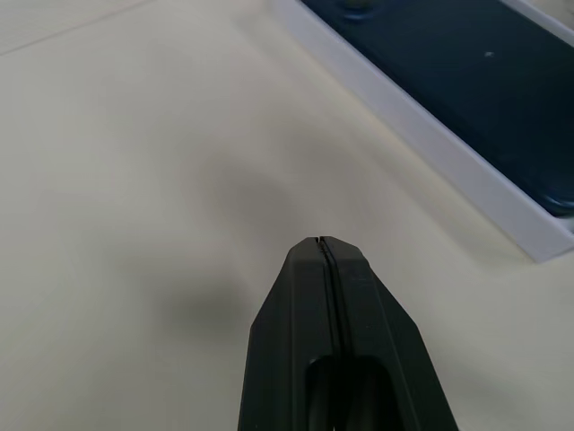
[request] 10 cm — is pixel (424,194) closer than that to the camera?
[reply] No.
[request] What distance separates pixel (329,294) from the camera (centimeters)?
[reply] 6.8
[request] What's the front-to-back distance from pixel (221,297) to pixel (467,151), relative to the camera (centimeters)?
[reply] 2.2
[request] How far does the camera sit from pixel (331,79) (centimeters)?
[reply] 17.1
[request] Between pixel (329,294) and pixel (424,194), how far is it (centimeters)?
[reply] 9.5
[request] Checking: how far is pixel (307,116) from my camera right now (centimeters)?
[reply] 16.1
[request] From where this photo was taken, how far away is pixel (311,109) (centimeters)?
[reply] 16.2
